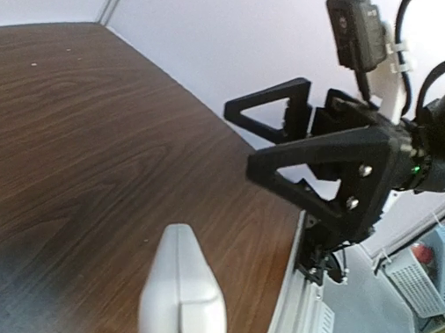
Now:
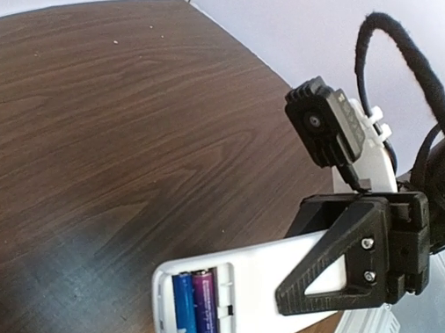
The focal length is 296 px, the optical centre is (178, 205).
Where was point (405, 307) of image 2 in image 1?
[337, 294]
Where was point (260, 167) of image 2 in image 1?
[177, 178]
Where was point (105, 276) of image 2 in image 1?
[36, 291]
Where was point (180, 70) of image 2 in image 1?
[96, 91]
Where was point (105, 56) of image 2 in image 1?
[24, 78]
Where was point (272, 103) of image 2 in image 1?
[185, 118]
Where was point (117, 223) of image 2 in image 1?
[42, 239]
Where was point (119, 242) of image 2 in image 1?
[45, 257]
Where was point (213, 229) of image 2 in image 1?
[135, 239]
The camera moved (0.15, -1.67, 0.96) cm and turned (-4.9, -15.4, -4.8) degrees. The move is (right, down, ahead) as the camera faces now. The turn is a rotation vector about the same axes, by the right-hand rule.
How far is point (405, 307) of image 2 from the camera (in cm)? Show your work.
Same point in image 1: (337, 294)
Lens distortion: too large to triangulate
Depth by eye ≈ 39.2 cm
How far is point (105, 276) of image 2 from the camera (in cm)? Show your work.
Same point in image 1: (36, 291)
Lens distortion: too large to triangulate
Depth by eye ≈ 25.5 cm
